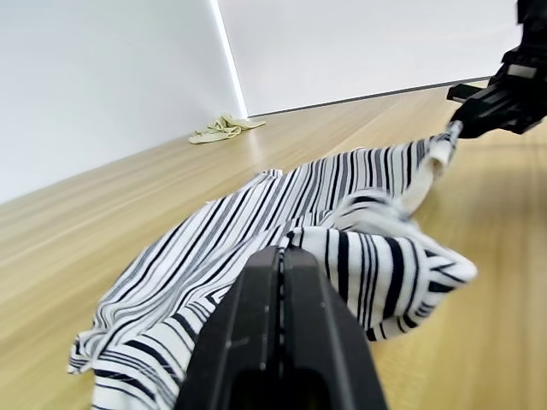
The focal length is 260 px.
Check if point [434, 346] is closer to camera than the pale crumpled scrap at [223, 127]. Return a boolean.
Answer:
true
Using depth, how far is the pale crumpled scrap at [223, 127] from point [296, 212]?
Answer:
approx. 66.0 cm
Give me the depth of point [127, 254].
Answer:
approx. 29.3 cm
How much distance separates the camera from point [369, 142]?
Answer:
approx. 46.4 cm
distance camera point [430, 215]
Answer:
approx. 24.0 cm
